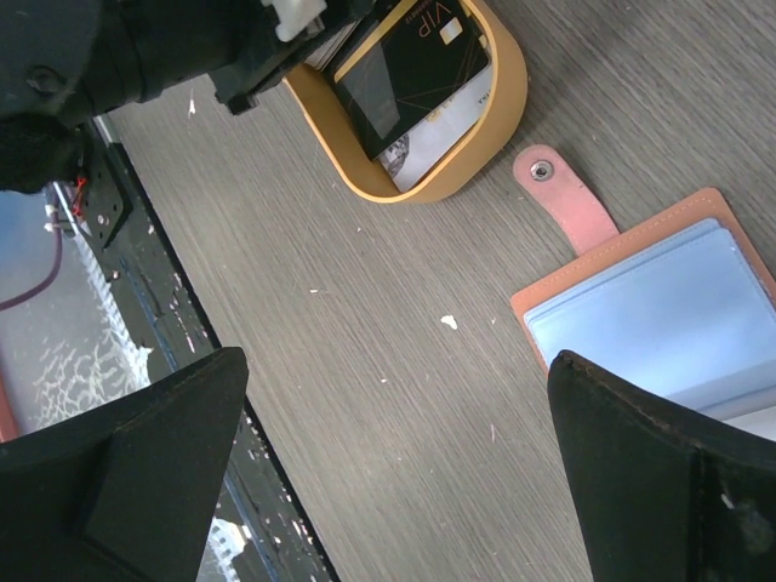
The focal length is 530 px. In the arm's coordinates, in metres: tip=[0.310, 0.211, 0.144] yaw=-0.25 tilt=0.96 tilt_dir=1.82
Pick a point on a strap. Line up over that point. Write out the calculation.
Strap: at (543, 172)
Spot straight below the gripper: (544, 319)
Offset right in the picture ≈ 0.004 m
Offset up in the picture ≈ 0.067 m
Picture right, in the arm's axes = (cos(yaw), sin(yaw)) = (cos(-0.25), sin(-0.25)) = (0.969, -0.247)
Picture up, in the arm's axes = (-sin(yaw), cos(yaw)) = (0.247, 0.969)
Move = offset right · picture right + offset up · picture up = 0.004 · (0.969, -0.247) + 0.067 · (0.247, 0.969) = (0.020, 0.064) m
Goal = tip + move = (0.310, 0.211) + (0.020, 0.064) = (0.330, 0.275) m
Distance to move = √(0.020² + 0.064²) = 0.067 m
Lined up already (within 0.02 m)? 0.067 ≥ 0.02, so no
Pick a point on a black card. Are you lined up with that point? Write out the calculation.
Black card: at (422, 55)
Spot straight below the gripper: (544, 319)
Offset right in the picture ≈ -0.063 m
Offset up in the picture ≈ 0.134 m
Picture right, in the arm's axes = (cos(yaw), sin(yaw)) = (cos(-0.25), sin(-0.25)) = (0.969, -0.247)
Picture up, in the arm's axes = (-sin(yaw), cos(yaw)) = (0.247, 0.969)
Move = offset right · picture right + offset up · picture up = -0.063 · (0.969, -0.247) + 0.134 · (0.247, 0.969) = (-0.028, 0.145) m
Goal = tip + move = (0.310, 0.211) + (-0.028, 0.145) = (0.282, 0.356) m
Distance to move = √((-0.028)² + 0.145²) = 0.148 m
Lined up (within 0.02 m)? 0.148 ≥ 0.02, so no
